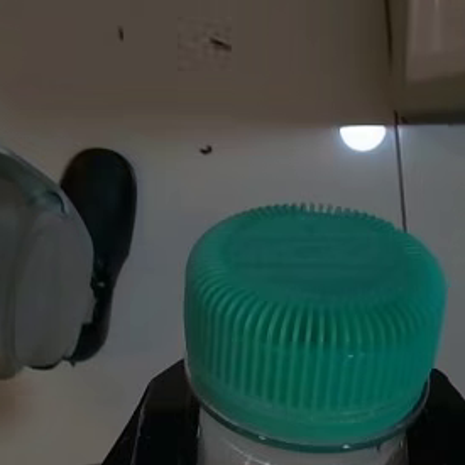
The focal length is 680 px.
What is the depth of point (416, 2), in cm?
59.6
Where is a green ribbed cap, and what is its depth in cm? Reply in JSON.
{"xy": [317, 303], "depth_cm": 6.8}
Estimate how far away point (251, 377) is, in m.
0.069
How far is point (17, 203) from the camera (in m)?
0.276
